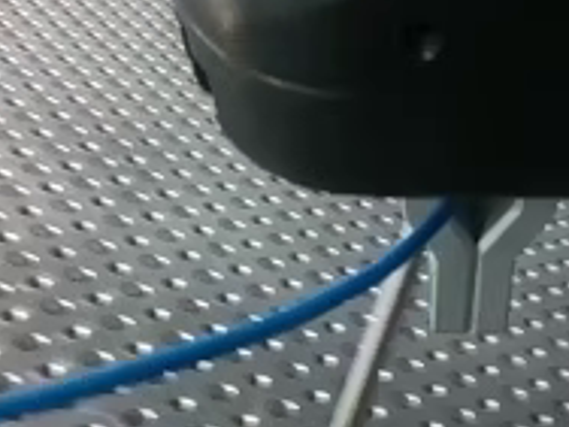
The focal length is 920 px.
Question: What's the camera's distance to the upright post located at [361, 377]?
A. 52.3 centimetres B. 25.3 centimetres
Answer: B

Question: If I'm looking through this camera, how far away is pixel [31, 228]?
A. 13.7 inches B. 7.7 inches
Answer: A

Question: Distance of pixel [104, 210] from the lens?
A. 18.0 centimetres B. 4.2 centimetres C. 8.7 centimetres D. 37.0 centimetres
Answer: D

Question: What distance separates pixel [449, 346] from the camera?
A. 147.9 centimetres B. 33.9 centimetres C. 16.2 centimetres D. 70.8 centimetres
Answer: B

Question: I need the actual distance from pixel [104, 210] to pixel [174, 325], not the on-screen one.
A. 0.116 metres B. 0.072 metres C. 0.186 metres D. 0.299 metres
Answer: B

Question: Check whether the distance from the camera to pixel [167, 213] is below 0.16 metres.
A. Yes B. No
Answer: B

